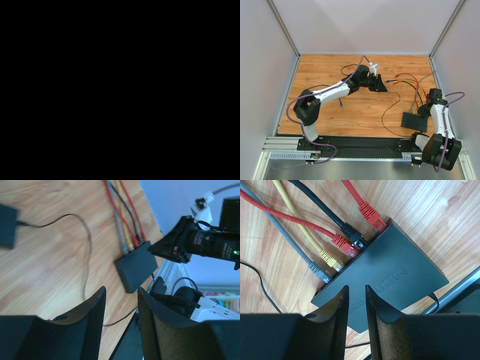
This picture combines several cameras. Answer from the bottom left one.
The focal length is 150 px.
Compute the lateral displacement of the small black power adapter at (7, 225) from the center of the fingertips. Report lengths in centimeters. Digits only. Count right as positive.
-15.9
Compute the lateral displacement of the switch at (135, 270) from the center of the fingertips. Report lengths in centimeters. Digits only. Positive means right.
3.8
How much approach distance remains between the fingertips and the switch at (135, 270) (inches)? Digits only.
7.6
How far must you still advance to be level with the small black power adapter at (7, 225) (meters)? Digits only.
0.097
